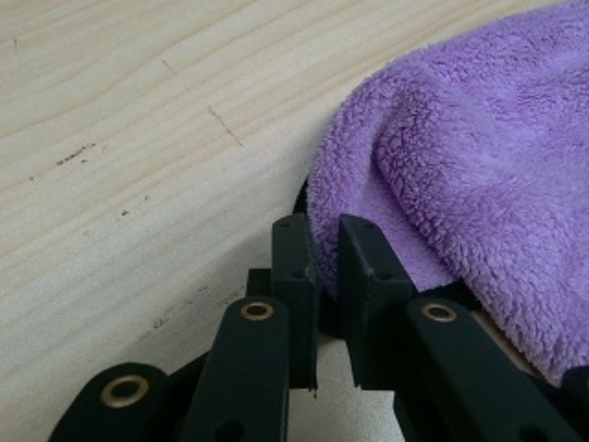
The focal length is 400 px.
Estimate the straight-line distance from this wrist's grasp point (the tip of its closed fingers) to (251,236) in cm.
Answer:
2.2

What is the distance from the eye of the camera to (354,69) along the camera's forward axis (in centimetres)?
15.2

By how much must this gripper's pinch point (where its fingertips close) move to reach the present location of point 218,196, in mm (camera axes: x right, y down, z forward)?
(-31, -15, 10)

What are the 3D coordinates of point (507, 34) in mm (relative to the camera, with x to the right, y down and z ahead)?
(78, -69, 147)

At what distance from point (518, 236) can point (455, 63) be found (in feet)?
0.228

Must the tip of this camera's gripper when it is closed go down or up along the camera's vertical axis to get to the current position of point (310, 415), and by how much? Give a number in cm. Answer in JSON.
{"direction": "down", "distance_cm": 4.2}

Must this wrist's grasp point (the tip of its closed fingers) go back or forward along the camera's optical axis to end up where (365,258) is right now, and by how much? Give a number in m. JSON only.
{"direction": "back", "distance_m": 0.034}

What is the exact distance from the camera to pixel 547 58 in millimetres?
149

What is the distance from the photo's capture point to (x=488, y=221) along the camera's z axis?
0.324 ft

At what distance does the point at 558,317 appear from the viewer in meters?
0.092

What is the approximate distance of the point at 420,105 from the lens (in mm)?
114

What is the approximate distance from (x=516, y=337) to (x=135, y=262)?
0.100m

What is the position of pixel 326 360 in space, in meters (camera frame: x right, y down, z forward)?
(0.007, 0.031, 0.091)

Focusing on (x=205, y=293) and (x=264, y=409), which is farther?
(x=205, y=293)

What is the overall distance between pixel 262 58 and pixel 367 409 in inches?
4.83

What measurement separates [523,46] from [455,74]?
3.5 centimetres

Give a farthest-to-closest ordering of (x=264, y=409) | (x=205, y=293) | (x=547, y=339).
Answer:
1. (x=205, y=293)
2. (x=547, y=339)
3. (x=264, y=409)

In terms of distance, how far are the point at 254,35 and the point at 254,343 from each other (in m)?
0.128

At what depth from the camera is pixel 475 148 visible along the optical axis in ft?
0.373

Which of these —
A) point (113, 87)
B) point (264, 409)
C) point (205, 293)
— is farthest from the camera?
point (113, 87)

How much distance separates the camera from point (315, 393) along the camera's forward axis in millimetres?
103

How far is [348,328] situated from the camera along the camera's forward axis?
0.084 metres

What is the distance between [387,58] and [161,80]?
3.39 inches

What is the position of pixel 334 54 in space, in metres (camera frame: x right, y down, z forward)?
(0.015, -0.064, 0.154)

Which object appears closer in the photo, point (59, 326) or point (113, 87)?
point (59, 326)

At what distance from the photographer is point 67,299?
0.350 feet

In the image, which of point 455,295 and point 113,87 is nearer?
point 455,295
